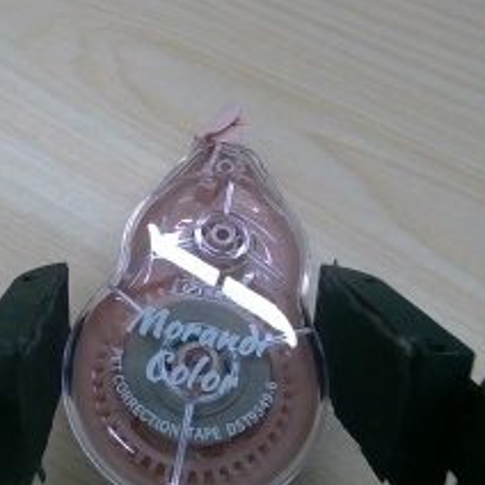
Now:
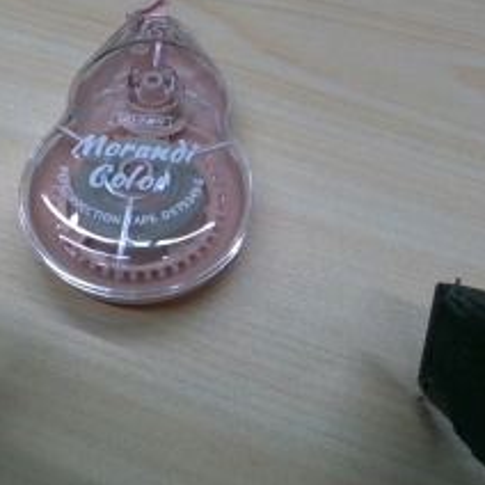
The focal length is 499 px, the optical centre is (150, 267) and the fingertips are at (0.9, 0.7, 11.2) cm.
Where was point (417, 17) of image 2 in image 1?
out of view
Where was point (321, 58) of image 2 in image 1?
[452, 240]
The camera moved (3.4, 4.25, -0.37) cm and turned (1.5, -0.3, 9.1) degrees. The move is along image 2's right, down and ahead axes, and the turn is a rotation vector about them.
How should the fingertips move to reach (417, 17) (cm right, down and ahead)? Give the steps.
Same point in image 1: out of view, so can't triangulate
Depth ≈ 15.5 cm
Right of the camera ≈ 8.4 cm
Down from the camera ≈ -7.9 cm
Offset = (right, down, depth) - fingertips = (8.4, -7.9, 15.5) - (0.9, 0.7, 11.2) = (7.5, -8.6, 4.3) cm
Is that point where the fingertips would close? no
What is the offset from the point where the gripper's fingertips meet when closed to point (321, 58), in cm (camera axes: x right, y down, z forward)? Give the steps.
Same point in image 1: (452, 240)
Lens distortion: small
With the camera's turn undone = (452, 240) rotated by (-1.5, 0.3, -9.1) degrees = (448, 205)
Shift in y = 205 - 58 = 147 px
Pixels from centre = 205 - 267 = -62 px
Depth = (focal length · move down - pixels from centre · move ahead) / shift = (499 · 4.25 - (-62) · (-0.37)) / 147 = (2120.75 - 22.94) / 147 = 2097.81 / 147 = 14.3 cm
Right of the camera = (x - centre x) · depth / focal length = (321 - 150) · 14.3 / 499 = 4.9 cm
Down from the camera = (y - centre y) · depth / focal length = (58 - 267) · 14.3 / 499 = -6.0 cm
Offset = (right, down, depth) - fingertips = (4.9, -6.0, 14.3) - (0.9, 0.7, 11.2) = (4.0, -6.7, 3.1) cm
Is that point where the fingertips would close? no
